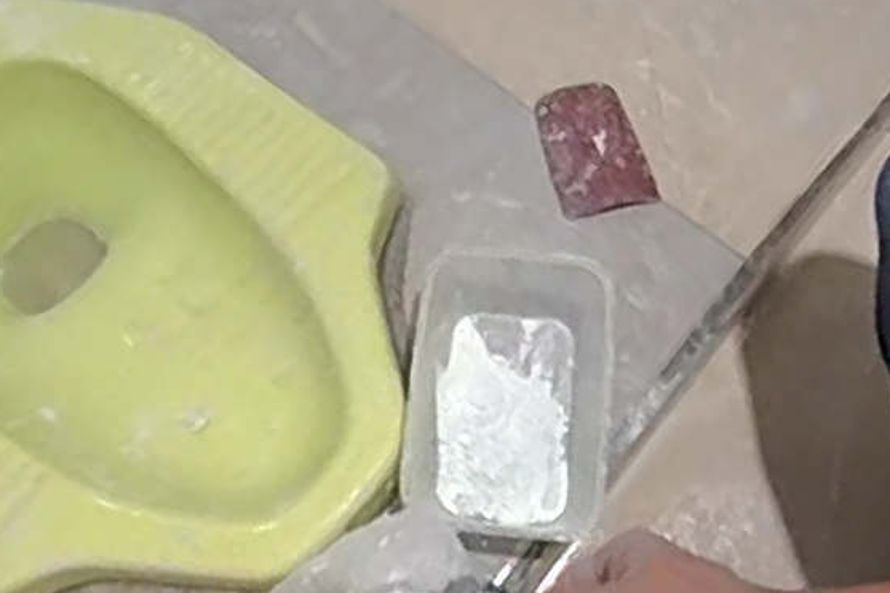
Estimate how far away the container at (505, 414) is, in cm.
70.4
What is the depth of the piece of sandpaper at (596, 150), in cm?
80.8
